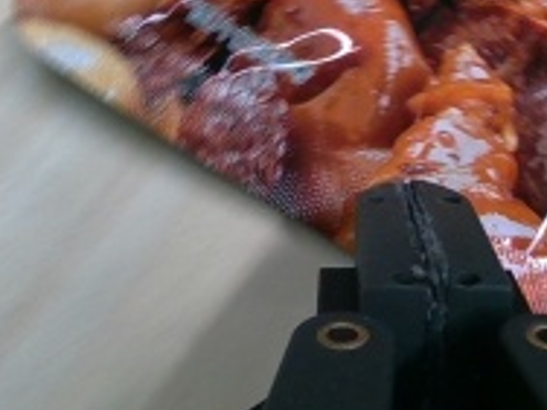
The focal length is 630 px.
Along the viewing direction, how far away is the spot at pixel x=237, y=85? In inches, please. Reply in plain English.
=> The spot at pixel x=237, y=85 lies at roughly 4.3 inches from the camera.
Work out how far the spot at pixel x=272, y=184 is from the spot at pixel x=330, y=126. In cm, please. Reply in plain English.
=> Measured in 3D, the distance from the spot at pixel x=272, y=184 to the spot at pixel x=330, y=126 is 1.8 centimetres.
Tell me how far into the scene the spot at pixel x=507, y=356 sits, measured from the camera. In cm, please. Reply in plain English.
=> The range from the camera to the spot at pixel x=507, y=356 is 6.6 centimetres.
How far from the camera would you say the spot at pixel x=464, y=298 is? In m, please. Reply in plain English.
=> The spot at pixel x=464, y=298 sits 0.074 metres from the camera.
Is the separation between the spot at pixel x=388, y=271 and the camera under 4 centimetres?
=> No.
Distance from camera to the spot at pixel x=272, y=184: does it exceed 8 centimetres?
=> Yes.
